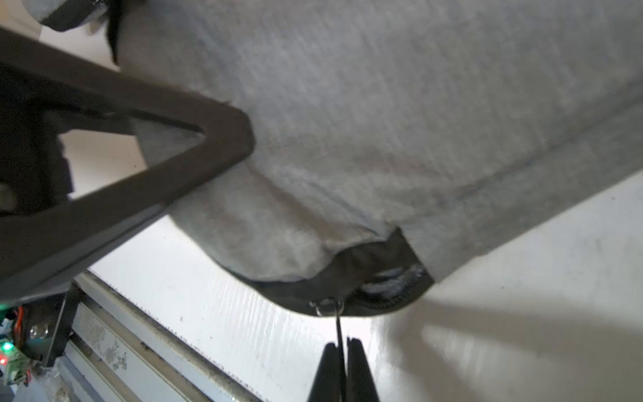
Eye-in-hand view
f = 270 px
| real distance the surface at (418, 220) to the surface at (289, 336) (centimetres) | 9.6 |
| closer: the surface at (571, 101) or the surface at (304, 344) | surface at (571, 101) |
| the surface at (289, 336)/the surface at (247, 153) farther from lens | surface at (289, 336) |
| the surface at (393, 182) depth (centimetres) | 8.4 |
| the surface at (418, 220) distance to camera (centimetres) | 8.8 |
| the surface at (566, 266) camera range (centimetres) | 9.0 |
